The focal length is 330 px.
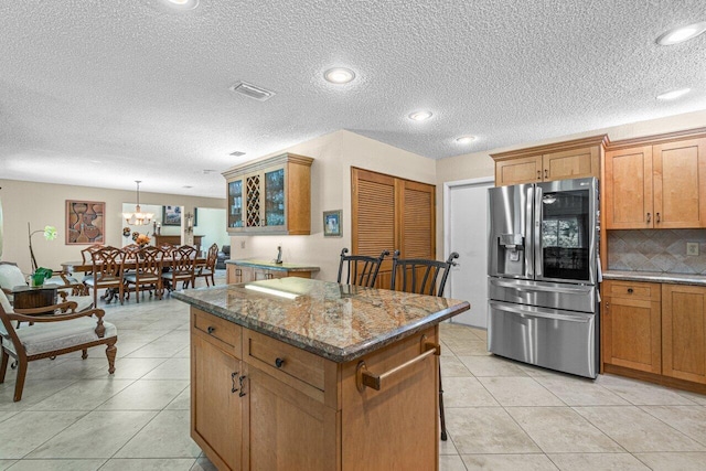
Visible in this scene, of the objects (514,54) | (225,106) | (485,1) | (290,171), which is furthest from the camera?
(290,171)

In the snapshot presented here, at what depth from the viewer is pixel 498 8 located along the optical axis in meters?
1.67

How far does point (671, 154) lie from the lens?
2836 millimetres

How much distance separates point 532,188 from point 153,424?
3563 millimetres

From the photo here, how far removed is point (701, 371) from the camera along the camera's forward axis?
2.52m

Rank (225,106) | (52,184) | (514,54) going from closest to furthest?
1. (514,54)
2. (225,106)
3. (52,184)

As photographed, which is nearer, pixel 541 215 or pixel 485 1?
pixel 485 1

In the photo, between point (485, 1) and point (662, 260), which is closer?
point (485, 1)

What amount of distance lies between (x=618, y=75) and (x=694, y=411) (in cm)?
246

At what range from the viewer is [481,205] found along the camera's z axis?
443cm

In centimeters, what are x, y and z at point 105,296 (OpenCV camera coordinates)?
(-485, 119, 639)

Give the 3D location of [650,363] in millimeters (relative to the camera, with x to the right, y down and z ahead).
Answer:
(2473, 1064, 2715)

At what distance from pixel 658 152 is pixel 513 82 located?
1.61m

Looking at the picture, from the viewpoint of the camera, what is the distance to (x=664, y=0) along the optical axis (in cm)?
160

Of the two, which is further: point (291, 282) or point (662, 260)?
point (662, 260)

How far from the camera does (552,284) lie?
2.97m

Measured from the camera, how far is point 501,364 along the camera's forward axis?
10.4 feet

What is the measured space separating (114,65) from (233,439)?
2.49 m

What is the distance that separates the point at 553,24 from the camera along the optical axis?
1799 mm

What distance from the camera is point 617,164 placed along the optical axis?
10.2 feet

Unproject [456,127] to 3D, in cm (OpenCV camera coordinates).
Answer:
(110, -115, 347)

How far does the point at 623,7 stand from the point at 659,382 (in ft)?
9.39

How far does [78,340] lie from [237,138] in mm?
2538
